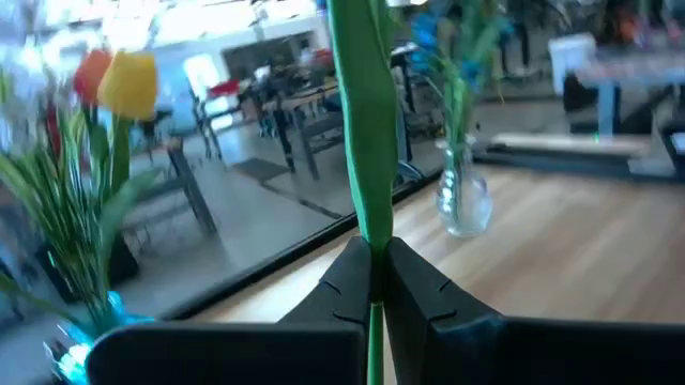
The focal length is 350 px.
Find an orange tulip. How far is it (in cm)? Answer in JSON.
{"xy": [93, 65], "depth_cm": 24.1}
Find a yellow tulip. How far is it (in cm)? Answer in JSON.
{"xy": [126, 90], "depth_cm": 23.6}
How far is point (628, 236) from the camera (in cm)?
41.1
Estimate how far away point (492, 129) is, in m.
3.78
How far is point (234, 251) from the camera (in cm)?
268.4
